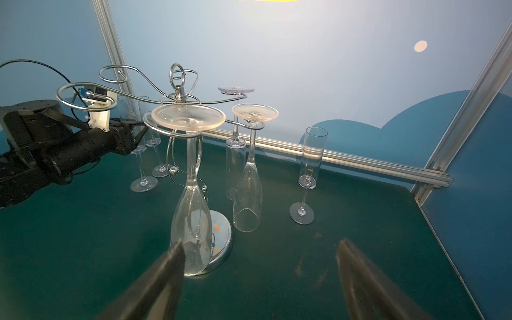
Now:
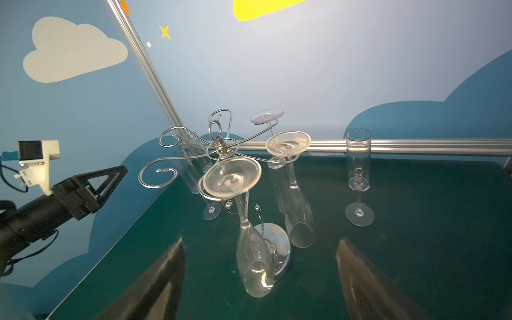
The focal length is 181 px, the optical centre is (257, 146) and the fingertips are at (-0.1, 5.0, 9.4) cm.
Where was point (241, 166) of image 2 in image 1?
[202, 113]
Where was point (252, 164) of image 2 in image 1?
[215, 112]
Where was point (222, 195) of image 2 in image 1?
[175, 125]
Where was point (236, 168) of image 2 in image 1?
[195, 114]
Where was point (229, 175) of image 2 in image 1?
[186, 118]
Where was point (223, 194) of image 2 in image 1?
[177, 125]
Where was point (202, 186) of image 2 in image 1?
[150, 117]
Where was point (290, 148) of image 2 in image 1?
[256, 117]
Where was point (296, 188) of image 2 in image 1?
[253, 166]
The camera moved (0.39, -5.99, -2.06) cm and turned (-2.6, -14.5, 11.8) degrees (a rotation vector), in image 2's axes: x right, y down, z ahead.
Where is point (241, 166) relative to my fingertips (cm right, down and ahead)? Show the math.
Same point in image 1: (202, 113)
Lens distortion: small
With the camera's turn undone = (202, 113) rotated by (2.6, 14.5, -11.8) degrees = (243, 113)
Shift in y = 113 − 166 = -53 px
Pixels from centre = 113 − 146 = -33 px
Depth = (focal length × move down − pixels from centre × move ahead) ÷ shift = (181 × (-5.99) − (-33) × (-2.06)) ÷ (-53) = (-1084.19 − 67.98) ÷ (-53) = -1152.17 ÷ (-53) = 21.7 cm
Right of the camera ≈ -1.9 cm
Down from the camera ≈ 2.2 cm
From the fingertips = (right, down, depth) − fingertips = (-1.9, 2.2, 21.7) − (-0.1, 5.0, 9.4) = (-1.8, -2.8, 12.3) cm
Would closing now pinch that exact spot? no
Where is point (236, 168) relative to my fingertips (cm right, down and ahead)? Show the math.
Same point in image 1: (195, 114)
Lens distortion: small
With the camera's turn undone = (195, 114) rotated by (2.6, 14.5, -11.8) degrees = (237, 116)
Shift in y = 116 − 168 = -52 px
Pixels from centre = 116 − 146 = -30 px
Depth = (focal length × move down − pixels from centre × move ahead) ÷ shift = (181 × (-5.99) − (-30) × (-2.06)) ÷ (-52) = (-1084.19 − 61.8) ÷ (-52) = -1145.99 ÷ (-52) = 22.0 cm
Right of the camera ≈ -2.5 cm
Down from the camera ≈ 2.5 cm
From the fingertips = (right, down, depth) − fingertips = (-2.5, 2.5, 22.0) − (-0.1, 5.0, 9.4) = (-2.4, -2.5, 12.6) cm
Would closing now pinch that exact spot? no
